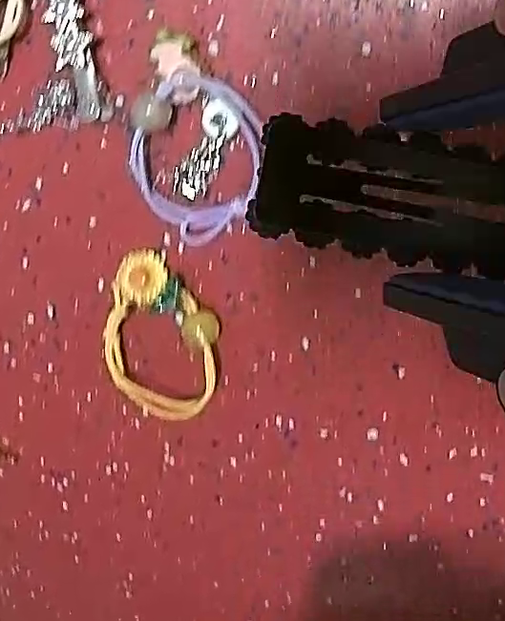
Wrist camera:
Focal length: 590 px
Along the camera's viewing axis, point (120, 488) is 27.0 centimeters out.
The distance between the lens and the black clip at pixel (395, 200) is 12.0 centimeters.
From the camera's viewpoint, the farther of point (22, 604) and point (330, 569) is point (22, 604).
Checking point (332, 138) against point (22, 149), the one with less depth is point (332, 138).
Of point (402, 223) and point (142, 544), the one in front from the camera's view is point (402, 223).
